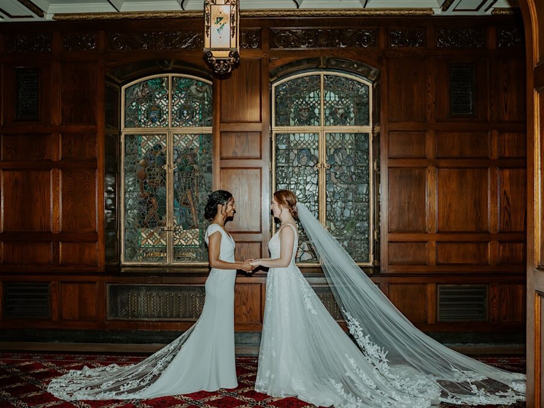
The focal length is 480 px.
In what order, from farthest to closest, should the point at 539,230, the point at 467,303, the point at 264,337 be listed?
the point at 467,303, the point at 264,337, the point at 539,230

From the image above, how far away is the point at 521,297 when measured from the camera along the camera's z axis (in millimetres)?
5654

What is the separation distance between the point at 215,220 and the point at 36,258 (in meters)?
2.91

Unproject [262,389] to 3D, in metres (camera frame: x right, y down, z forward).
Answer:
(-0.08, 1.54, 3.97)

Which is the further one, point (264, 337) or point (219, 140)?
point (219, 140)

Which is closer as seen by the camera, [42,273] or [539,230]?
[539,230]

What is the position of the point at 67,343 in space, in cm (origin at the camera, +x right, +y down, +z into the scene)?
(-246, 168, 574)

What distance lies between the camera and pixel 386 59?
5.72 meters

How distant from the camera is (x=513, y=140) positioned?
5.69 meters

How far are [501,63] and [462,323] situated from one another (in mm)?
3127

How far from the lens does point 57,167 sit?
230 inches

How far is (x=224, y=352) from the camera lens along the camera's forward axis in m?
4.10

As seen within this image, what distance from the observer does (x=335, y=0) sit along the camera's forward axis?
5.64m

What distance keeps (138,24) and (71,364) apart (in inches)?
156

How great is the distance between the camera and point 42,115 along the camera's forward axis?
231 inches

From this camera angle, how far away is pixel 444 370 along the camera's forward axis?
390 cm

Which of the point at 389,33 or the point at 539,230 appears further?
the point at 389,33

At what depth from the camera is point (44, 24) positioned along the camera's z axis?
5863mm

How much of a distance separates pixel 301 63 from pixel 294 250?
275 centimetres

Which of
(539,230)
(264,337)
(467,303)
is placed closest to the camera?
(539,230)

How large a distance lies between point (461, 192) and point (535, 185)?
10.6ft

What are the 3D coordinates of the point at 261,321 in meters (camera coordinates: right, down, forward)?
(-0.12, 1.39, 5.66)

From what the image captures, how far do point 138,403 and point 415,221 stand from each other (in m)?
3.64
